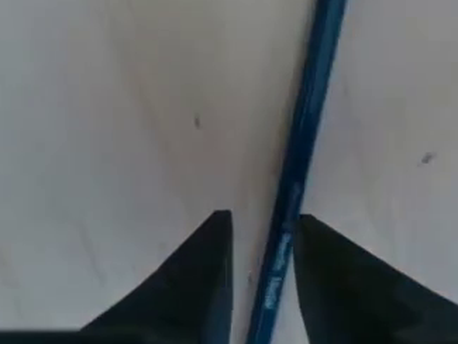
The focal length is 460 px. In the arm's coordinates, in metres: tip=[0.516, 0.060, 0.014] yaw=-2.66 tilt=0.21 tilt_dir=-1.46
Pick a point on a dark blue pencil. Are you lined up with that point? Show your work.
Dark blue pencil: pixel (303, 129)
Where the gripper would land: (259, 219)
Error right in the picture ≈ 0.011 m
Error up in the picture ≈ 0.025 m
Picture right, in the arm's axes = (cos(yaw), sin(yaw)) = (cos(-2.66), sin(-2.66)) = (-0.886, -0.463)
Picture up, in the arm's axes = (-sin(yaw), cos(yaw)) = (0.463, -0.886)
Move = error right × picture right + error up × picture up = 0.011 × (-0.886, -0.463) + 0.025 × (0.463, -0.886) = (0.002, -0.027) m
New position = tip + move = (0.516, 0.060) + (0.002, -0.027) = (0.518, 0.033) m
Distance to move = √(0.002² + (-0.027)²) = 0.027 m
Lined up (within 0.02 m)? 0.027 ≥ 0.02, so no
